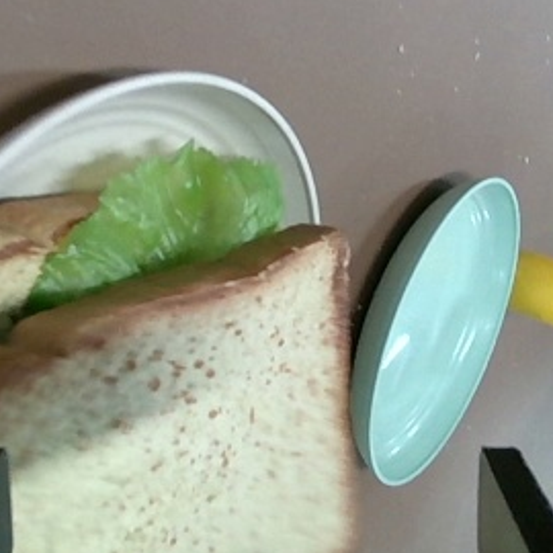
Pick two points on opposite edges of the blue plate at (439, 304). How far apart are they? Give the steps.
Actual size ≈ 19.3 cm
Edge pixels: (373, 472), (490, 179)
Size in pixels = √((490 − 373)² + (472 − 179)²) = 315 px
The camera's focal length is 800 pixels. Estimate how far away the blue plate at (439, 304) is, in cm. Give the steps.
Distance from the camera = focal length × actual size ÷ size in pixels = 800 × 19.3 ÷ 315 = 49.0 cm
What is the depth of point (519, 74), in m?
0.55
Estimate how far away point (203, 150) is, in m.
0.26
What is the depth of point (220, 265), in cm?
23.6
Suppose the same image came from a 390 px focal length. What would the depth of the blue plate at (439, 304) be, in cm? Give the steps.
Distance from the camera = focal length × actual size ÷ size in pixels = 390 × 19.3 ÷ 315 = 23.9 cm
